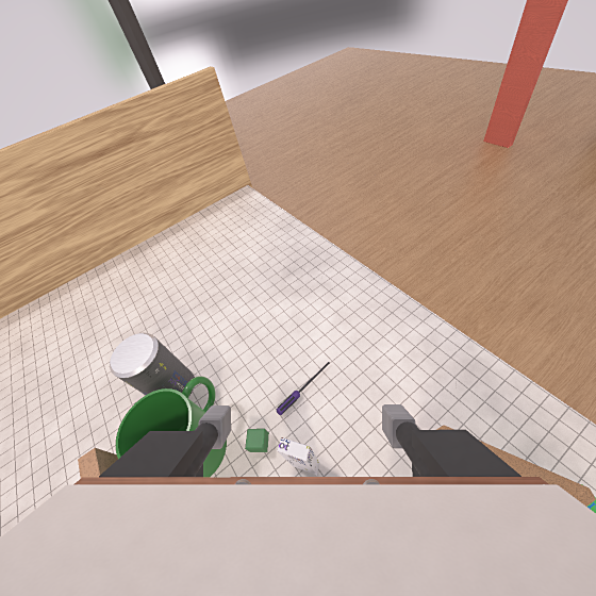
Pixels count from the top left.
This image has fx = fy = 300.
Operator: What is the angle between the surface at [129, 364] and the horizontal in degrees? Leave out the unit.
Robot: 0
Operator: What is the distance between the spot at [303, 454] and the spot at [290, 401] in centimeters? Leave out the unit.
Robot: 12.3
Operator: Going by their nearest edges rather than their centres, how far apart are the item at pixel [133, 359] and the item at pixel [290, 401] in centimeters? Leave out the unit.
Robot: 14.3
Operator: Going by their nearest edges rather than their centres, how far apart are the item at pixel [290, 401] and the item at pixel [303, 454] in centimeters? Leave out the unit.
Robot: 5.5
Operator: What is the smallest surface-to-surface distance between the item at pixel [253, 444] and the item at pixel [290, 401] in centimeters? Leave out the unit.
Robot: 2.7
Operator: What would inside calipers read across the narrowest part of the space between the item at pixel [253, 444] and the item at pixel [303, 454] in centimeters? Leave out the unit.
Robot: 3.9
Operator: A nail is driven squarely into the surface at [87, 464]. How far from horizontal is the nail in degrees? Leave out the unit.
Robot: 90
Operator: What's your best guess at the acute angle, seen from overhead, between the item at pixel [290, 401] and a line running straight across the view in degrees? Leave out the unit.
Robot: 43
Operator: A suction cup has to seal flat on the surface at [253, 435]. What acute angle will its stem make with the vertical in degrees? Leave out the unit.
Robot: 0
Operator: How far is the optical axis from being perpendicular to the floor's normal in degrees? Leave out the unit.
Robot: 50
